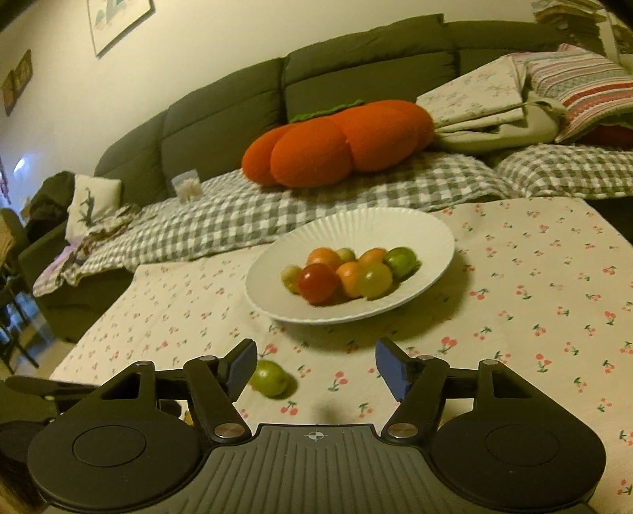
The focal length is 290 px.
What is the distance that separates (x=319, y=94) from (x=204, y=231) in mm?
638

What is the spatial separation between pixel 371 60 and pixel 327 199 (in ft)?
2.102

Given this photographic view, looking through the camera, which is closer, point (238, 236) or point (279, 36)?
point (238, 236)

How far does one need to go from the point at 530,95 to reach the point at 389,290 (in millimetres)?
563

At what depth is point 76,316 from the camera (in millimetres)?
739

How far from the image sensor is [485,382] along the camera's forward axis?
2.80 inches

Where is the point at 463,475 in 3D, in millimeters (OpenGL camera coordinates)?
(27, -37, -40)

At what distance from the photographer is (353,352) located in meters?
0.226

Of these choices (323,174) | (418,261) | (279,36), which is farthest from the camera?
(279,36)

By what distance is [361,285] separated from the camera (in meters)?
0.250

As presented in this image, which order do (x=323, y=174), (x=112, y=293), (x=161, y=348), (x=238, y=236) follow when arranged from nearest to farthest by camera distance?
1. (x=161, y=348)
2. (x=323, y=174)
3. (x=238, y=236)
4. (x=112, y=293)

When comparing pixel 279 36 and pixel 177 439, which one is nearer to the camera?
pixel 177 439

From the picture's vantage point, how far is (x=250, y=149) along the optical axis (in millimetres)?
483

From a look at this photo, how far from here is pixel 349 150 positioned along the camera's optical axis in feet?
1.306

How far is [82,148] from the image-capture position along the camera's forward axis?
1.261 meters

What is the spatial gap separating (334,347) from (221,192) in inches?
19.45

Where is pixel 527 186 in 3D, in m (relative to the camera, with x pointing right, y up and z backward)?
(0.309, 0.128, -0.341)

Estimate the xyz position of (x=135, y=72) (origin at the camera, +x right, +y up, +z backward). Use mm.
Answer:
(-923, 1020, -1015)

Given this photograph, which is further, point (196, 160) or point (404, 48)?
point (196, 160)

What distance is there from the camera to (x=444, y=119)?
1.655 ft

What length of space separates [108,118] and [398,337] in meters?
1.781

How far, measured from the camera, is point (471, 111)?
45.7 centimetres

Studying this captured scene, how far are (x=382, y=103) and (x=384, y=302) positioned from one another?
0.389m
